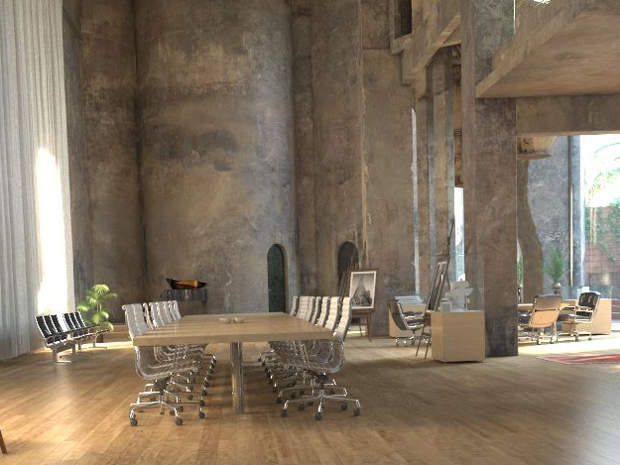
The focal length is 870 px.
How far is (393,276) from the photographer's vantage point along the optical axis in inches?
799

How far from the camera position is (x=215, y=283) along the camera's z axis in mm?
26381

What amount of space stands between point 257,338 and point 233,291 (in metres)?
19.6

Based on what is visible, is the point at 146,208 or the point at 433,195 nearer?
the point at 433,195

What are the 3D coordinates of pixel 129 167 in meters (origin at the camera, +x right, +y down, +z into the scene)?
(-5.67, -2.04, 27.65)

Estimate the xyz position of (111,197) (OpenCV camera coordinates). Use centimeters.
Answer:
(-610, -107, 2692)

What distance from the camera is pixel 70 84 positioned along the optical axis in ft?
80.4

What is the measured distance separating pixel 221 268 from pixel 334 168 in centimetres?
479

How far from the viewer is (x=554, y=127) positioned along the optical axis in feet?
44.7

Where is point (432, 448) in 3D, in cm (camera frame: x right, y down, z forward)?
(82, 144, 577)

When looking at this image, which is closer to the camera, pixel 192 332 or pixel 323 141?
pixel 192 332

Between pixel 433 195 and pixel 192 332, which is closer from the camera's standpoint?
pixel 192 332

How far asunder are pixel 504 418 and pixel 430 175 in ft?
48.7

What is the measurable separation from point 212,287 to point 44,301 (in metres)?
8.34

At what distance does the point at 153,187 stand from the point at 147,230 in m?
1.38

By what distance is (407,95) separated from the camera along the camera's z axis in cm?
2062

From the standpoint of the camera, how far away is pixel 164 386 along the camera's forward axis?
7.36 metres

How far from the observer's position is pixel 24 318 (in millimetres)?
16655

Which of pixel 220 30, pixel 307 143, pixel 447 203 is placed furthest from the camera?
pixel 307 143

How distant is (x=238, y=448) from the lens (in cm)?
593

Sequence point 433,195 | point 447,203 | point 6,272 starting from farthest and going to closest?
1. point 433,195
2. point 447,203
3. point 6,272

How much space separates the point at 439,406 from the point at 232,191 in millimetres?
19328

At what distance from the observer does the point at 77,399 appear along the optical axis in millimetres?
9220
